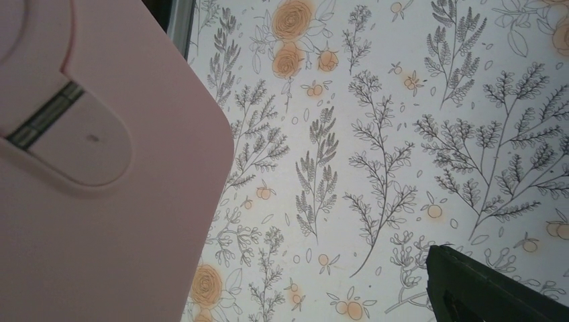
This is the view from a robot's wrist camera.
Q: camera to point (154, 231) distance pls
Report lengths in cm.
A: 6.4 cm
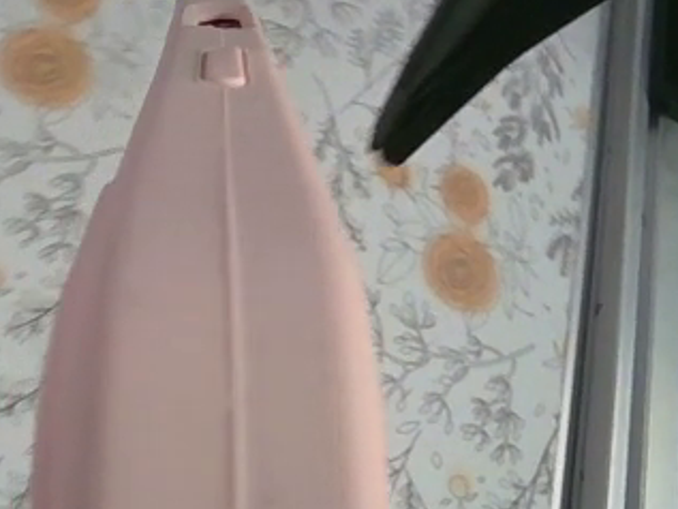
Q: camera to point (358, 31) distance pls
Report lengths in cm.
A: 45.5 cm
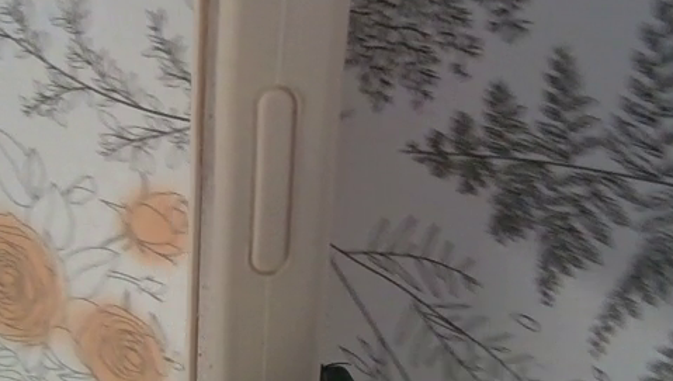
Q: camera to point (589, 297) distance pls
Report lengths in cm.
A: 11.8 cm
